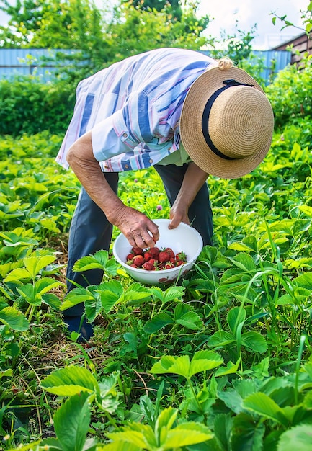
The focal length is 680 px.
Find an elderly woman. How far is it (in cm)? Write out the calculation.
Pixel: (161, 137)
Endpoints: (65, 320), (230, 61)
Size in the image = sqrt((230 - 65)**2 + (320 - 61)**2) = 307 px
Actual size ~ 91.5 cm
Depth = focal length * actual size / size in the image = 680 * 91.5 / 307 = 202.7 cm
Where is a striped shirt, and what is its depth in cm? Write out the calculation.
Pixel: (134, 109)
Endpoints: (66, 168), (199, 52)
Size in the image = sqrt((199 - 66)**2 + (168 - 52)**2) = 176 px
Actual size ~ 52.5 cm
Depth = focal length * actual size / size in the image = 680 * 52.5 / 176 = 202.8 cm
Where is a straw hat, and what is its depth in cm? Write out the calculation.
Pixel: (226, 122)
Endpoints: (220, 63), (230, 177)
Size in the image = sqrt((230 - 220)**2 + (177 - 63)**2) = 114 px
Actual size ~ 32.0 cm
Depth = focal length * actual size / size in the image = 680 * 32.0 / 114 = 190.9 cm
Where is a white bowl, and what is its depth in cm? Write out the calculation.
Pixel: (165, 240)
Endpoints: (121, 264), (202, 240)
Size in the image = sqrt((202 - 121)**2 + (264 - 240)**2) = 84 px
Actual size ~ 28.4 cm
Depth = focal length * actual size / size in the image = 680 * 28.4 / 84 = 229.9 cm
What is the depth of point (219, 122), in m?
1.84
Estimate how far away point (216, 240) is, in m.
2.55
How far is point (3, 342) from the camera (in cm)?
190.3
